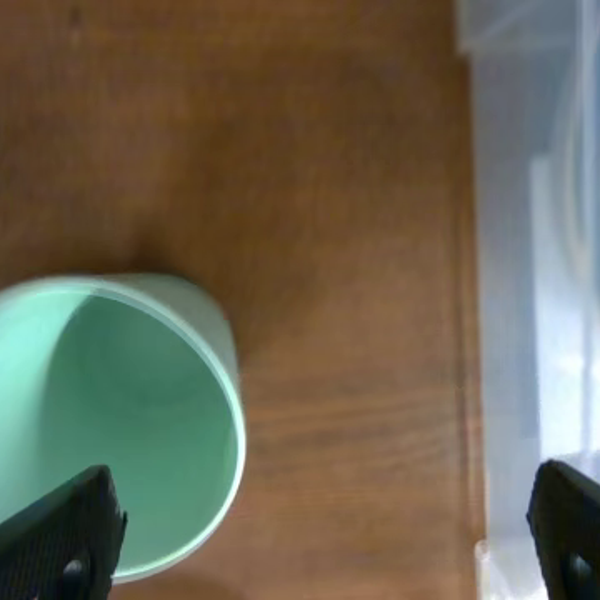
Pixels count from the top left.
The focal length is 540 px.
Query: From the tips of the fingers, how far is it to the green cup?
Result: around 14 centimeters
